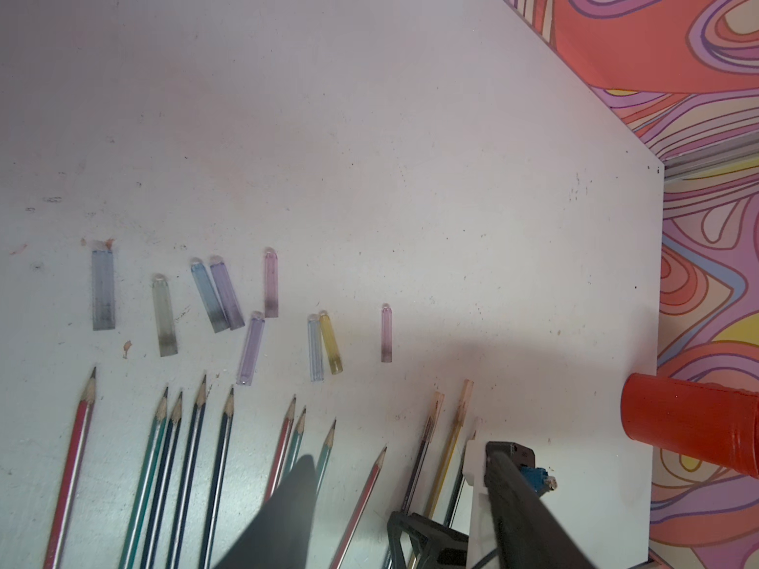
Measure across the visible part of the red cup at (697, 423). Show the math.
Physical size ≈ 10.1 cm
Edge pixels: (687, 456), (710, 384)
Size in pixels = √((710 - 687)² + (456 - 384)²) = 76 px
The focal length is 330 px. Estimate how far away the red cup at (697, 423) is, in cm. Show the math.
Distance = focal length × physical size / size in pixels = 330 × 10.1 / 76 = 43.9 cm
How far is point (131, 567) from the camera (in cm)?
20.7
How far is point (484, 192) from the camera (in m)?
0.395
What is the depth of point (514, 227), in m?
0.420
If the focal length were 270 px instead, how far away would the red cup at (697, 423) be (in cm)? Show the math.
Distance = focal length × physical size / size in pixels = 270 × 10.1 / 76 = 35.9 cm
